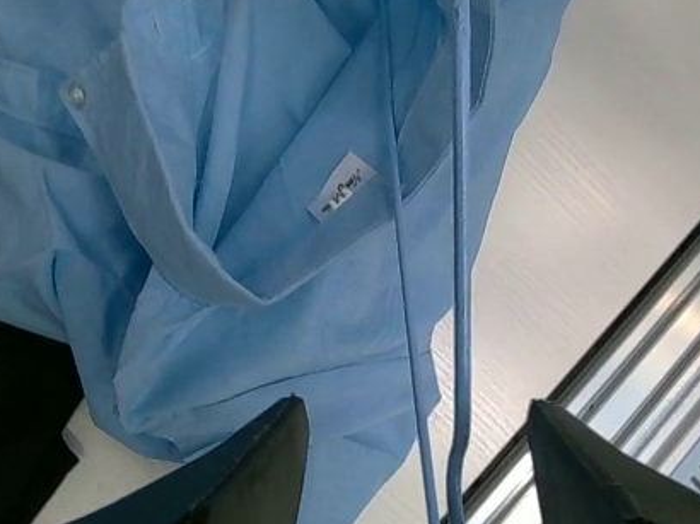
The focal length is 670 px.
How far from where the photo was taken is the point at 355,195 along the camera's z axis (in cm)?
31.9

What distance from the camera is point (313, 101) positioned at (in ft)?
1.080

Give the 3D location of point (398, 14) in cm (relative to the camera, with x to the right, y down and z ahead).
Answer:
(2.4, -11.6, 32.3)

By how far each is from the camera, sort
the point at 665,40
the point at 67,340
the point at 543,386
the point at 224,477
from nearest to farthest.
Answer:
the point at 224,477 < the point at 67,340 < the point at 543,386 < the point at 665,40

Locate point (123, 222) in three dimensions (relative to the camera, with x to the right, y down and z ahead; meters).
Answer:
(-0.112, -0.019, 0.351)

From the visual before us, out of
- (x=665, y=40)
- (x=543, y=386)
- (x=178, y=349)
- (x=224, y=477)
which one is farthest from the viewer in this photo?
(x=665, y=40)

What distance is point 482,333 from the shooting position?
427 millimetres

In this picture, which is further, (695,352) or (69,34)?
(695,352)

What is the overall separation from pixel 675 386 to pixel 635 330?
0.049 metres

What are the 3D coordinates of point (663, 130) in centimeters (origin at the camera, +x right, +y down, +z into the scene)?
(22.4, -9.5, 46.2)

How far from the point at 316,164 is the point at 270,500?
232 millimetres

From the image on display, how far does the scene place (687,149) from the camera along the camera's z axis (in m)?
0.462

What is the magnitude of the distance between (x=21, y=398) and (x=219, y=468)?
1.064ft

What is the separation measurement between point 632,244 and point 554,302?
72mm

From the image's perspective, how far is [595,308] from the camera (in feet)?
1.435

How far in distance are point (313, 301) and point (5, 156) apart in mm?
178

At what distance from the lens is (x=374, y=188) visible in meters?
0.319

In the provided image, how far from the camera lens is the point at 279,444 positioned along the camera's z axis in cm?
11.5

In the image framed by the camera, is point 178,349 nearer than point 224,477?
No

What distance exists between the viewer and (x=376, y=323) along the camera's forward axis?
0.338 m

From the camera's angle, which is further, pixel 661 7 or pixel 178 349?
pixel 661 7

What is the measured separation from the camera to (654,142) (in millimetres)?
460
